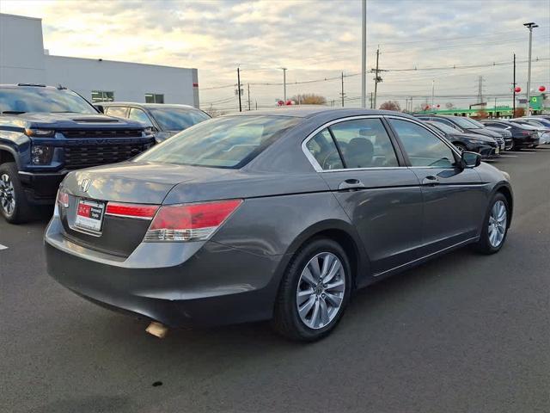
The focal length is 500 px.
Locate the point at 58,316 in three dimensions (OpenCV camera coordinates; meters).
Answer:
(-1.74, 0.88, 4.02)

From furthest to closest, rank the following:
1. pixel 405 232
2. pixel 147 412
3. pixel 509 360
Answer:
pixel 405 232 → pixel 509 360 → pixel 147 412

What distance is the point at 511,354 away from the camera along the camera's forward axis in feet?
10.9

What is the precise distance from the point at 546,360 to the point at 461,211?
1.89 meters

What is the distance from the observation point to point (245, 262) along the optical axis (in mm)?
2996

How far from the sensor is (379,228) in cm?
390

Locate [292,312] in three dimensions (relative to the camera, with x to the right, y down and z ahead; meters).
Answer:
(0.12, 0.70, 3.30)

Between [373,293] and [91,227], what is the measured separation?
8.09 feet

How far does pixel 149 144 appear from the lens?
7.66 metres

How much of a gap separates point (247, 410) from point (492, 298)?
8.50 ft

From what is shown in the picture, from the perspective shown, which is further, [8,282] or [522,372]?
[8,282]

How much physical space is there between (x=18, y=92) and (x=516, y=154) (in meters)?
19.2

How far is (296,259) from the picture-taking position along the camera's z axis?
10.8 feet

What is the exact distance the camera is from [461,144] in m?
15.5

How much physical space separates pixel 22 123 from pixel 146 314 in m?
4.95

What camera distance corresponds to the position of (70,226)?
3447 mm

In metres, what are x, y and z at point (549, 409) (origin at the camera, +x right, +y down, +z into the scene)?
(1.48, 1.09, 2.71)

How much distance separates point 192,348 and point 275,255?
3.12 feet

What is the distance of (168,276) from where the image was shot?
2824 millimetres

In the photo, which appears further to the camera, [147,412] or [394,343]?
[394,343]

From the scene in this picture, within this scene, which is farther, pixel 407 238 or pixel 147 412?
pixel 407 238

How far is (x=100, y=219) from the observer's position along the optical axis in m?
3.17

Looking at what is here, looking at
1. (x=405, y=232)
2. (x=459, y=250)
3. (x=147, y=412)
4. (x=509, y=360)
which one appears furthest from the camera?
(x=459, y=250)
